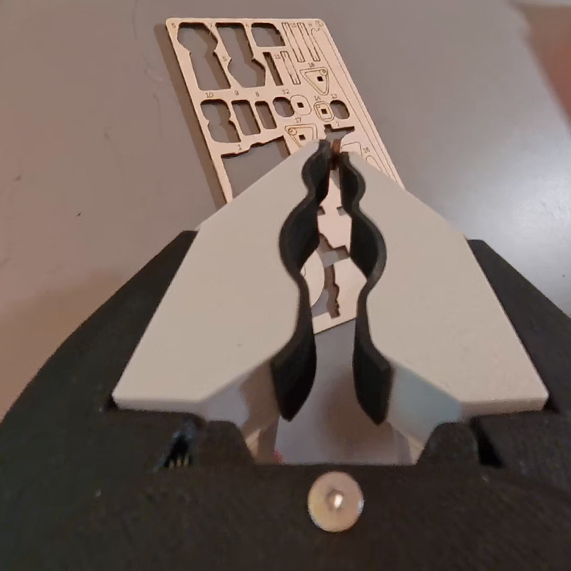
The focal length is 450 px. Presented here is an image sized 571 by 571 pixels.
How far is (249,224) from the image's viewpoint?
9.9 centimetres

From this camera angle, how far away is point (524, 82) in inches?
11.08

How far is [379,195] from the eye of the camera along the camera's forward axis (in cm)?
10.5

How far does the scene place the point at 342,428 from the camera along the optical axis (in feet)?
0.610

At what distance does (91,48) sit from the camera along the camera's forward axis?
0.199m

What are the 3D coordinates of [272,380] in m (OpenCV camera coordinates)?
(-0.001, 0.014, 0.074)

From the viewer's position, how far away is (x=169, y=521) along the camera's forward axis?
0.057m

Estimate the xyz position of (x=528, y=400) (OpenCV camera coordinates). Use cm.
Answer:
(3.5, 1.6, 6.5)

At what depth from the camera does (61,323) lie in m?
0.170

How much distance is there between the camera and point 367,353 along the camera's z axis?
0.077m

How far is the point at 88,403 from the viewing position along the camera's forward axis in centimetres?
7.2

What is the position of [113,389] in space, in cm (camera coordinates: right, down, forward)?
(-2.4, 1.4, 7.4)
